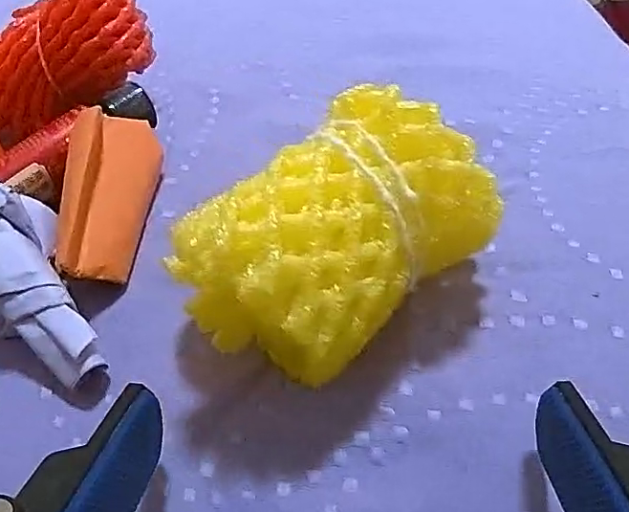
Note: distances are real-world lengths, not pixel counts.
The straight-line distance between the spot at (125, 110) and the spot at (34, 492) is 13.6 cm.
The straight-line distance between the spot at (71, 356) and the spot at (426, 431) is 8.4 cm.
The straight-line distance between the spot at (560, 426) and the spot at (288, 481) is 5.8 cm.
In this image, the depth of the spot at (34, 492) is roughly 8.1 cm.
The depth of the spot at (288, 481) is 12.1 cm.
